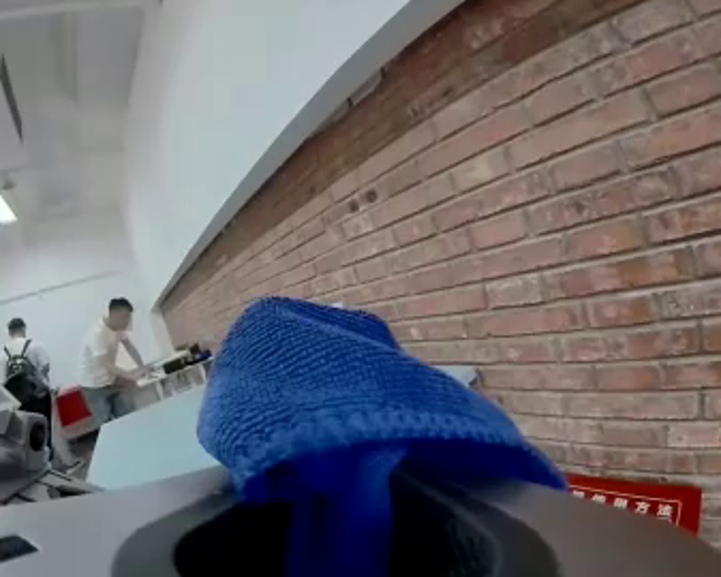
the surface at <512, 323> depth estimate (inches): 24.1
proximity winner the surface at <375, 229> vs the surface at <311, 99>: surface at <311, 99>
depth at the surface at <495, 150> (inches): 21.6
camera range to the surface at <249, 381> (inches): 2.9
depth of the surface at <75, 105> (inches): 77.6
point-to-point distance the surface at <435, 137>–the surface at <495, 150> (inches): 5.3
